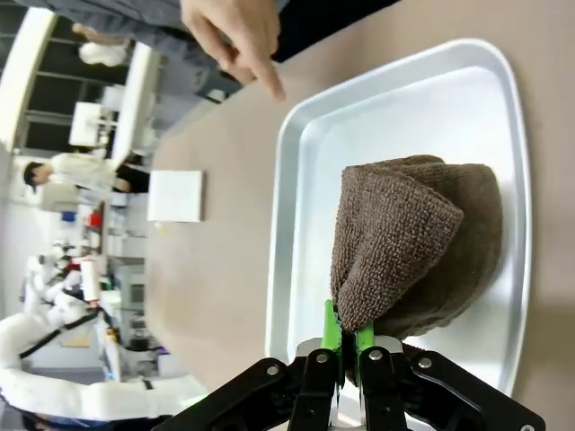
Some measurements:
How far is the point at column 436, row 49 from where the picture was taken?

The depth is 24 cm.

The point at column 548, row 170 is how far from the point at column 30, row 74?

roughly 621 cm

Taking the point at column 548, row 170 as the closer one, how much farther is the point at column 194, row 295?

Roughly 48 cm.

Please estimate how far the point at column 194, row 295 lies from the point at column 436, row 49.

Roughly 61 cm.

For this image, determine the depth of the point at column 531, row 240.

I'd estimate 19 cm.

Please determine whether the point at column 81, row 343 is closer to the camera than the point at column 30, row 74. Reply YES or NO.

YES

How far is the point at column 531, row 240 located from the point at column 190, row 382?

approx 93 cm

